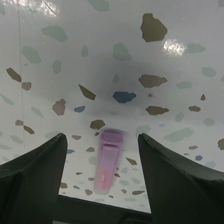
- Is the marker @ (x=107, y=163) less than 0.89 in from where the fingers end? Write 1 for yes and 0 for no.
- 0
